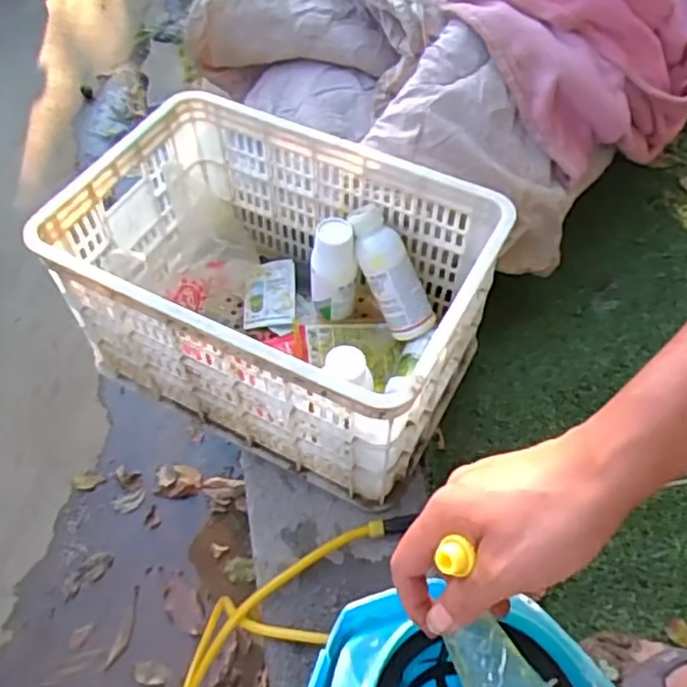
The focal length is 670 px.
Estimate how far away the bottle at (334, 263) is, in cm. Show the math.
Edge pixels: (334, 217), (334, 321)
Real size ≈ 15.4 cm
Size in the image = 321 − 217 = 104 px
Depth = focal length × real size / size in the image = 670 × 15.4 / 104 = 99.2 cm
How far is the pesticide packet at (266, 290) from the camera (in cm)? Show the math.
Edge pixels: (269, 261), (269, 328)
Real size ≈ 10.8 cm
Size in the image = 328 − 261 = 67 px
Depth = focal length × real size / size in the image = 670 × 10.8 / 67 = 108.0 cm
